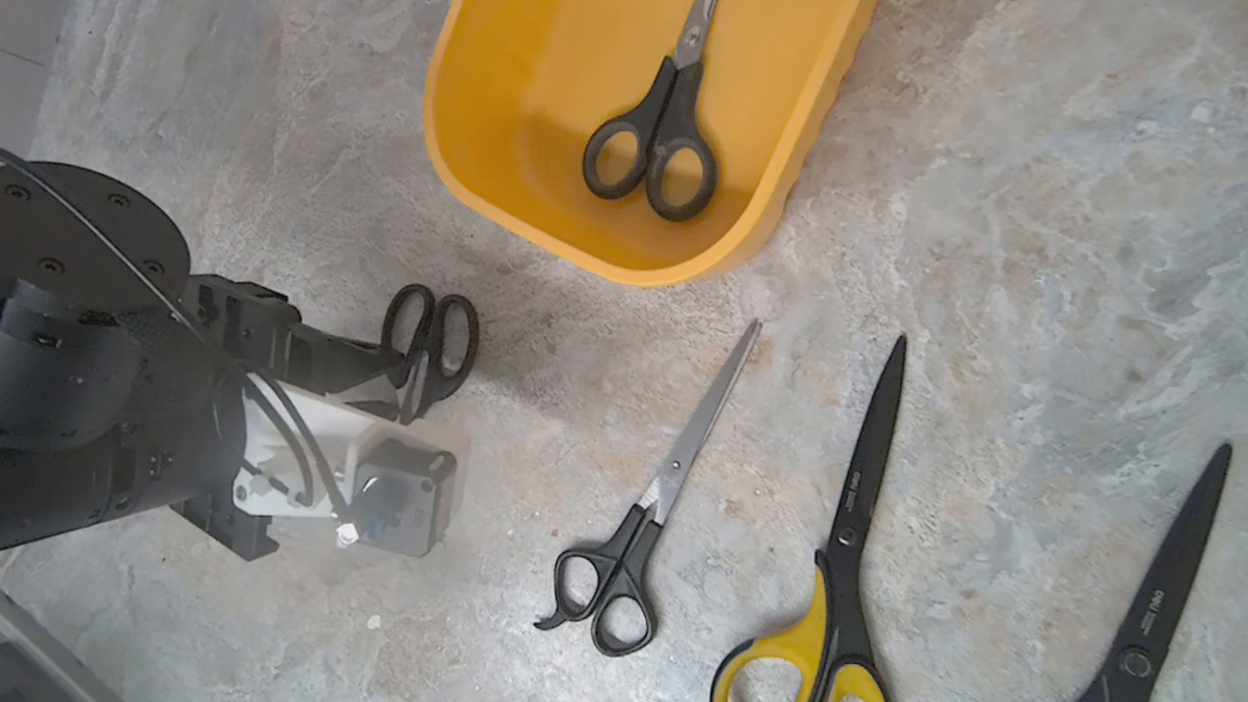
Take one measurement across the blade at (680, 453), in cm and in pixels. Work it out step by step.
Real size ≈ 7.9 cm
Opposite edges: (651, 514), (733, 348)
Apparent size = √((733 - 651)² + (514 - 348)²) = 185 px
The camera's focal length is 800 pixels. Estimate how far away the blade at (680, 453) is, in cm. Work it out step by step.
Depth = focal length × real size / apparent size = 800 × 7.9 / 185 = 34.2 cm
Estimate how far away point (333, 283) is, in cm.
46.9
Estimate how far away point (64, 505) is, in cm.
28.6
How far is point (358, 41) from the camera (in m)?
0.480
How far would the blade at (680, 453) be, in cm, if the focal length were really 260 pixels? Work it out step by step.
Depth = focal length × real size / apparent size = 260 × 7.9 / 185 = 11.1 cm
